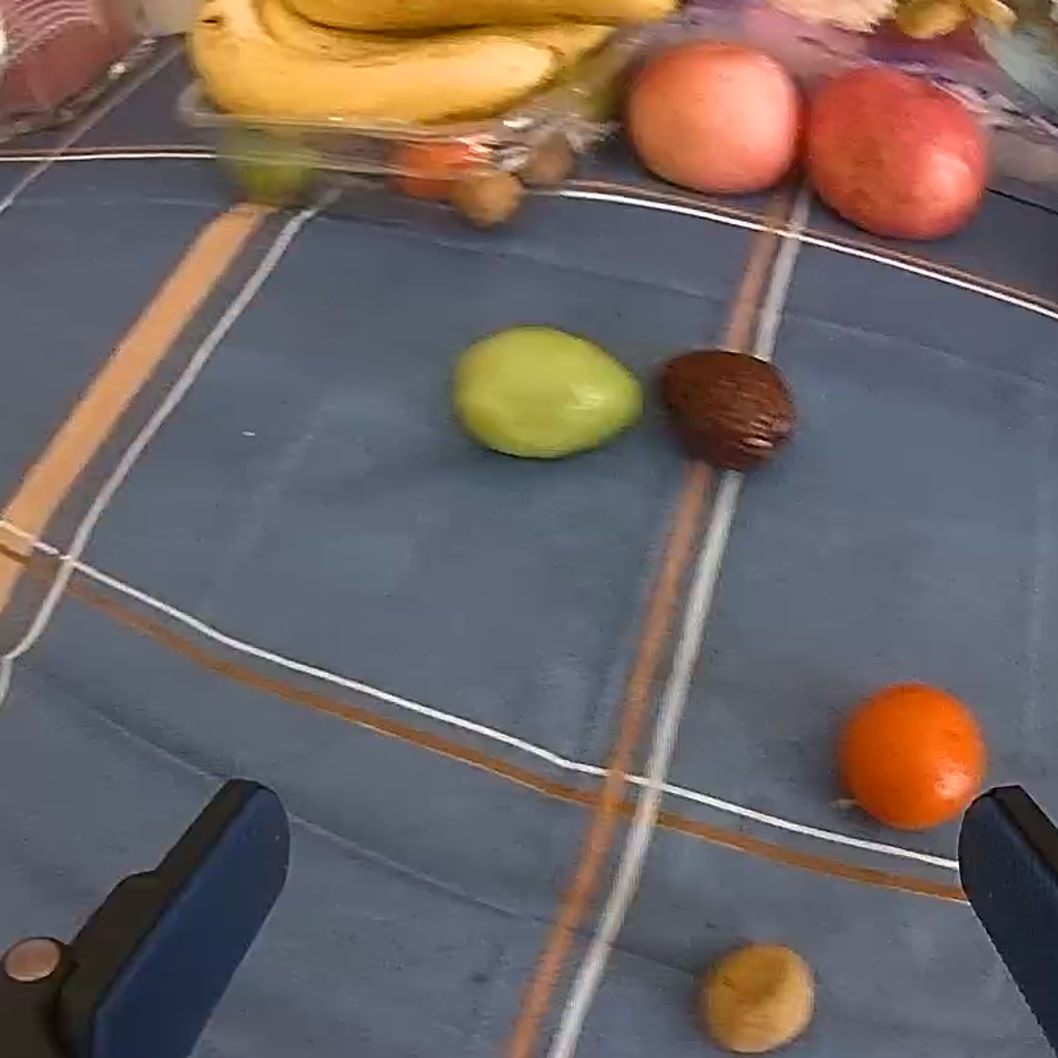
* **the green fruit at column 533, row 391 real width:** 4 centimetres.
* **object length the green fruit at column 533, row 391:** 5 centimetres.
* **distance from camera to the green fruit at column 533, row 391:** 23 centimetres.
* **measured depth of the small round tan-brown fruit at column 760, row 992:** 16 centimetres.
